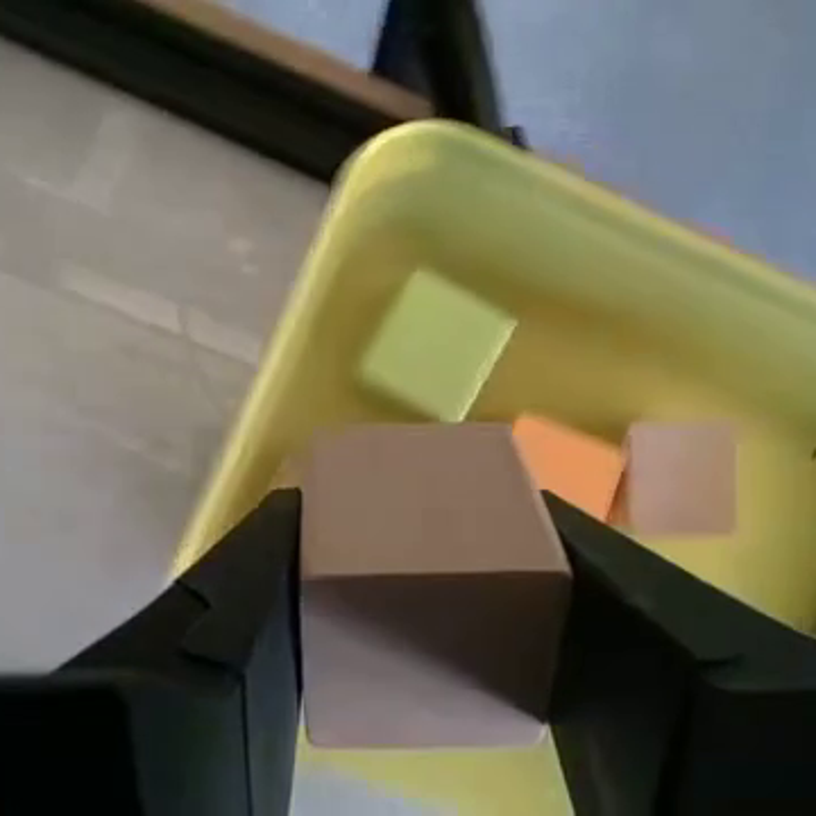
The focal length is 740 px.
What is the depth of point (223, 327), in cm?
21.1
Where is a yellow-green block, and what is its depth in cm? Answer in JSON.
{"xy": [445, 332], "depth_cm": 17.5}
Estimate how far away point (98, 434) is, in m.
0.207
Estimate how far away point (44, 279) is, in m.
0.208
